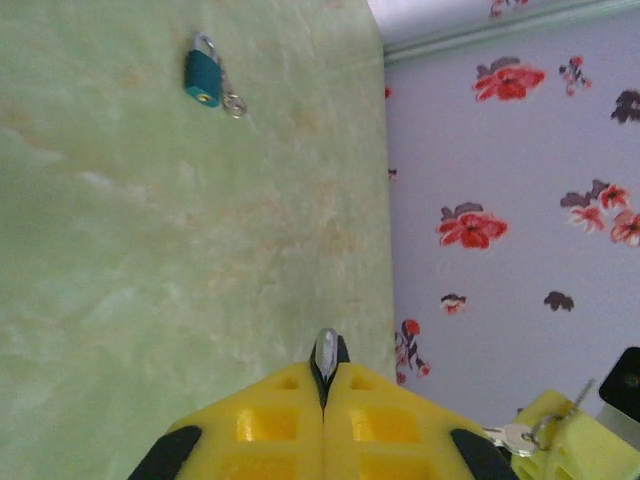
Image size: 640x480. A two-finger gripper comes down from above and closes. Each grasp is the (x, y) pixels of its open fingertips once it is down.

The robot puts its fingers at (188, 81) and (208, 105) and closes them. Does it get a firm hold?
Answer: No

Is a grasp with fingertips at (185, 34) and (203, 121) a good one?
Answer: Yes

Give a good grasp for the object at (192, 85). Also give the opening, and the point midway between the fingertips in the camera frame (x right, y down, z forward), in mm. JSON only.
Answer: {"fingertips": [[165, 61], [229, 104]], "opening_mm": 58, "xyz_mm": [-73, -94, 239]}

